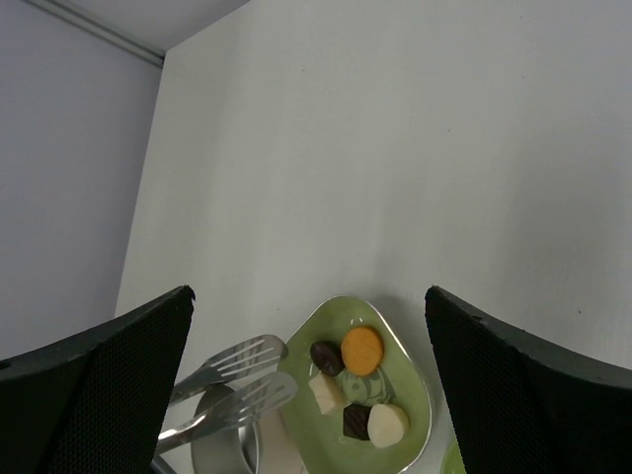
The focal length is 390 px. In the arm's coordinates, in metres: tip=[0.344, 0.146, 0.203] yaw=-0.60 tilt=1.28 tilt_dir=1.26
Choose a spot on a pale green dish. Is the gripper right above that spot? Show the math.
Pale green dish: pixel (328, 453)
Spot straight below the gripper: (484, 322)
Error right in the image: about -0.144 m
Error up in the image: about -0.108 m
Image right, in the arm's axes = (cos(yaw), sin(yaw)) = (cos(-0.60), sin(-0.60)) = (0.825, -0.565)
Image up, in the arm's axes = (-sin(yaw), cos(yaw)) = (0.565, 0.825)
Move = error right * image right + error up * image up = -0.144 * (0.825, -0.565) + (-0.108) * (0.565, 0.825) = (-0.180, -0.008) m
Goal = tip + move = (0.344, 0.146) + (-0.180, -0.008) = (0.164, 0.138) m
Distance to move = sqrt((-0.180)^2 + (-0.008)^2) = 0.180 m
Lined up (within 0.02 m)? 0.180 >= 0.02, so no
